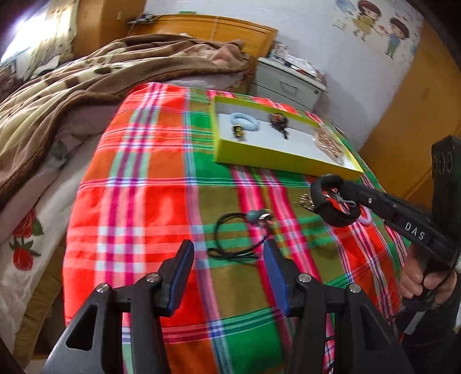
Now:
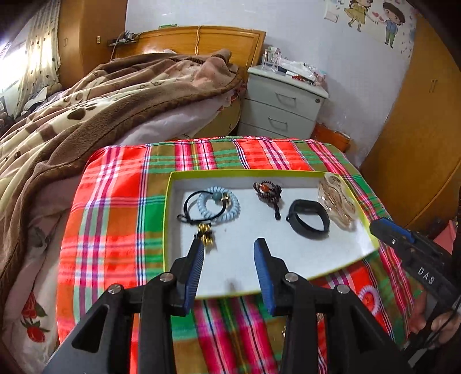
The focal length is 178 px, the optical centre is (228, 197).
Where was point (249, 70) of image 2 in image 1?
[259, 59]
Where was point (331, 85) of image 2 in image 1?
[330, 83]
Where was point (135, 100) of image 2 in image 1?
[167, 62]
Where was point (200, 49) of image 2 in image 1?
[215, 37]
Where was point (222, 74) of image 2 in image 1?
[235, 58]
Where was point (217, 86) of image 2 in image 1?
[231, 67]
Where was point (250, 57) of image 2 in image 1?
[261, 49]
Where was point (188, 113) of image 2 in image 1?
[207, 81]
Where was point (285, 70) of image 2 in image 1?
[290, 65]
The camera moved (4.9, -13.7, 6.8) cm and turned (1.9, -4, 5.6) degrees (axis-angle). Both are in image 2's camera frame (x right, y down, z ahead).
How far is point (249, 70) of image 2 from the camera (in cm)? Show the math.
Match in image 1: (259, 59)
Lens distortion: too large to triangulate
Estimated depth ≈ 67.4 cm
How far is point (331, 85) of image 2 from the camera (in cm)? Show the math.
Match in image 1: (330, 83)
Lens distortion: too large to triangulate
Estimated depth ≈ 90.7 cm
